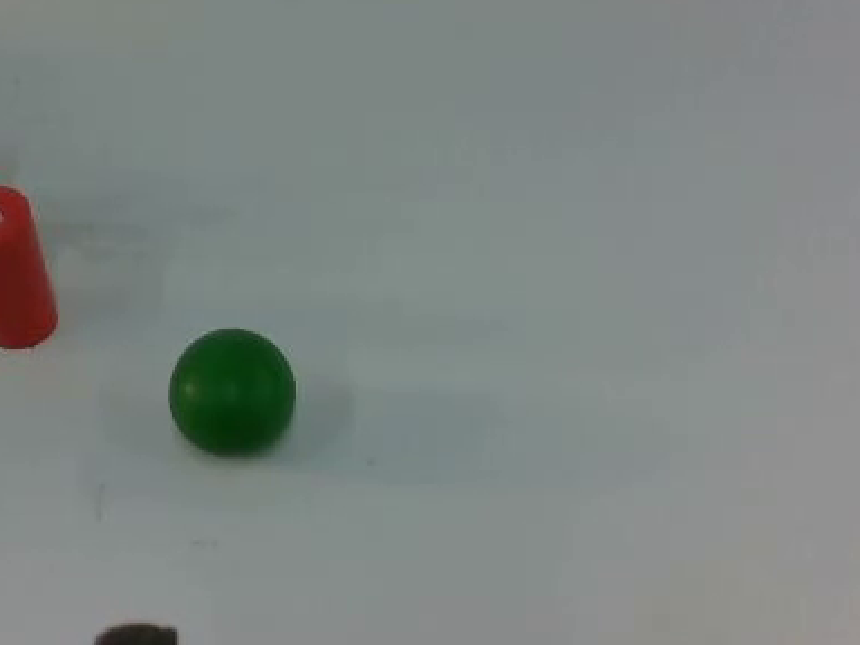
Question: To bring the ball toward the cylinder at x=1, y=263, should the gripper drag it leftward in the image?
a. yes
b. no
Answer: a.

Question: When pixel columns are numbered from the left, which object has the smaller column index, the cylinder at x=1, y=263 or the ball?
a. the ball
b. the cylinder
Answer: b.

